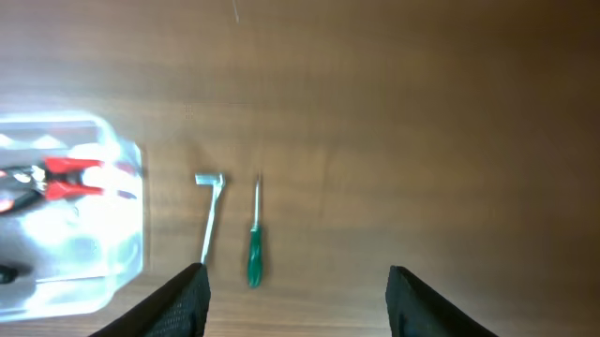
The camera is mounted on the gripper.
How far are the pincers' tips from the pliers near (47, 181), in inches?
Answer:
15.7 inches
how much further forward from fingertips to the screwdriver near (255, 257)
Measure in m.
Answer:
0.214 meters
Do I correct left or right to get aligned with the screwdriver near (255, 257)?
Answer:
left
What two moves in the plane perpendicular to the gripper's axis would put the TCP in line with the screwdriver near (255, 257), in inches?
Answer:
2.0 inches to the left and 7.0 inches down
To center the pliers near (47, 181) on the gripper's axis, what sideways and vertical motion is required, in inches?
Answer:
11.8 inches to the left and 3.6 inches down
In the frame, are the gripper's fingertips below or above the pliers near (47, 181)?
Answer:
below
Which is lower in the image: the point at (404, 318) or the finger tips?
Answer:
the point at (404, 318)
